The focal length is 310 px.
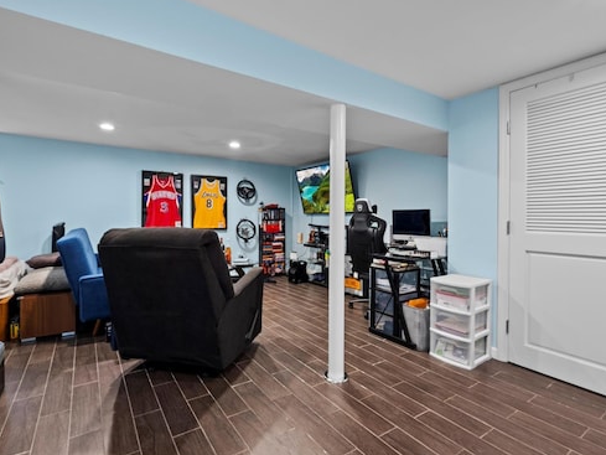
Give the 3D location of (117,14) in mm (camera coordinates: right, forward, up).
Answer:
(-932, 1472, 1067)

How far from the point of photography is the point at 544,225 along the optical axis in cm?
255

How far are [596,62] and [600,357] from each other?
2.11 m

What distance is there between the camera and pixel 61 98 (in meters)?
2.91

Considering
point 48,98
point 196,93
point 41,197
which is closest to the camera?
point 196,93

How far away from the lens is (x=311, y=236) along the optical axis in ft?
20.4

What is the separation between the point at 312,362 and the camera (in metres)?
2.73

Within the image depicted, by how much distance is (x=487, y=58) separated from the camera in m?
2.29

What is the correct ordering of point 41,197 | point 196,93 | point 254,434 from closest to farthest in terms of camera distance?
point 254,434 → point 196,93 → point 41,197

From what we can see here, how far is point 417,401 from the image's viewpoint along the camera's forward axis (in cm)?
218

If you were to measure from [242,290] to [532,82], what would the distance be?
9.69 feet

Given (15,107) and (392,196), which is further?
(392,196)

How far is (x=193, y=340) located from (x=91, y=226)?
374cm

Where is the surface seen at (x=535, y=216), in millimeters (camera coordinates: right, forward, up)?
(1905, 2587, 99)

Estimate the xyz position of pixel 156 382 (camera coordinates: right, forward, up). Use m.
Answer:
(-1.12, 2.37, -1.17)

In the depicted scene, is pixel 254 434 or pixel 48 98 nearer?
pixel 254 434

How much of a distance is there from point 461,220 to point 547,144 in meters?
0.92

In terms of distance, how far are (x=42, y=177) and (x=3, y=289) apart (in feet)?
6.95

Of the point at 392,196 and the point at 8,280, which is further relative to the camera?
the point at 392,196

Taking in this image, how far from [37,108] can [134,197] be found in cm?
221

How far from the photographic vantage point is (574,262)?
2.41 meters

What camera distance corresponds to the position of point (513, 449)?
69.0 inches

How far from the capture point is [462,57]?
7.45 ft
